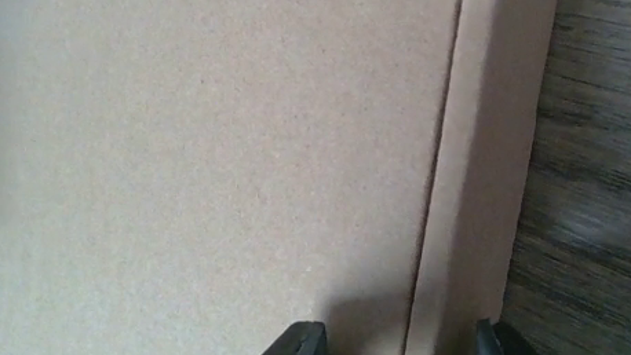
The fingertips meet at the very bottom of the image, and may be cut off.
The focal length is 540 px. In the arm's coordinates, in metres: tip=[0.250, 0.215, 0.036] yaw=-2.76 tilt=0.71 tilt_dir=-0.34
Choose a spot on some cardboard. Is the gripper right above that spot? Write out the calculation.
Cardboard: at (251, 77)
Spot straight below the gripper: (400, 353)
Error right in the image ≈ -0.028 m
Error up in the image ≈ 0.050 m
Image right, in the arm's axes = (cos(yaw), sin(yaw)) = (cos(-2.76), sin(-2.76)) = (-0.928, -0.372)
Image up, in the arm's axes = (-sin(yaw), cos(yaw)) = (0.372, -0.928)
Move = error right × image right + error up × image up = -0.028 × (-0.928, -0.372) + 0.050 × (0.372, -0.928) = (0.045, -0.036) m
New position = tip + move = (0.250, 0.215) + (0.045, -0.036) = (0.295, 0.179) m
Length of the move = √(0.045² + (-0.036)²) = 0.058 m
Lined up (within 0.02 m)? 0.058 ≥ 0.02, so no
